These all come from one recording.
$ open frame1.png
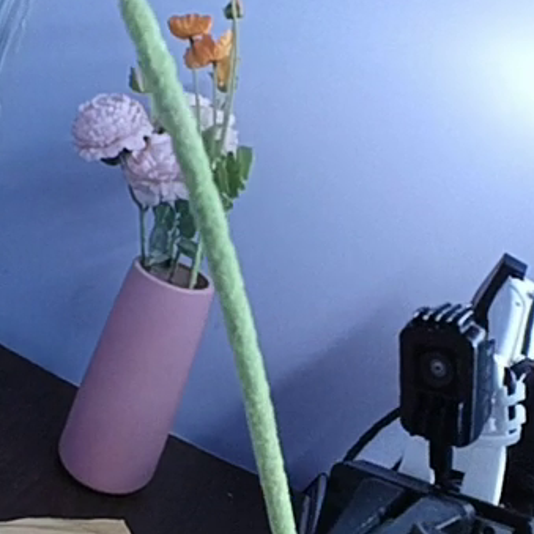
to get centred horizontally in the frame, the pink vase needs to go right.
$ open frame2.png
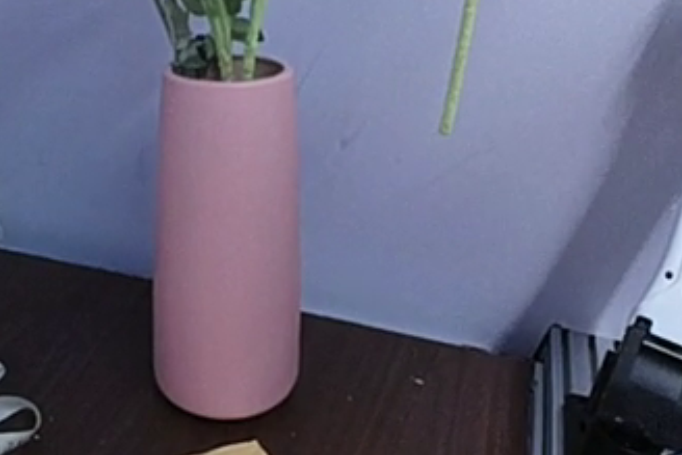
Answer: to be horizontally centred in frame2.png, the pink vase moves right.
